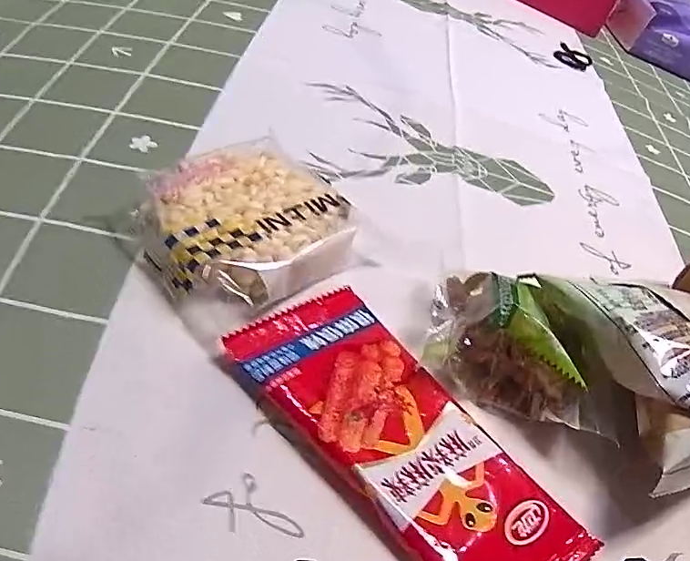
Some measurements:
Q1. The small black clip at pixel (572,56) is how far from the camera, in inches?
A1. 23.8 inches

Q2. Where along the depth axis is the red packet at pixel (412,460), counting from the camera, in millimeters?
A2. 218 millimeters

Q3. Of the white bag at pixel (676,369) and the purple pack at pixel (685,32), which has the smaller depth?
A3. The white bag

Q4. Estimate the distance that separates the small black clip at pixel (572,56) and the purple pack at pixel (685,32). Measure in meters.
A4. 0.194 meters

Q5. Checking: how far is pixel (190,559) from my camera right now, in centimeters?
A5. 18.4 centimeters

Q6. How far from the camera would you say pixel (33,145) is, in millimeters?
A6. 308 millimeters

